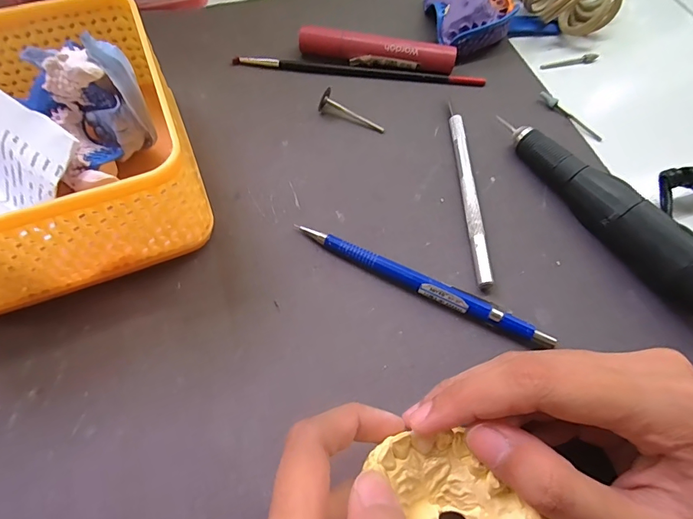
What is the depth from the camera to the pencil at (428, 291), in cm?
20.6
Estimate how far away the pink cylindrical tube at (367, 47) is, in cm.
27.7
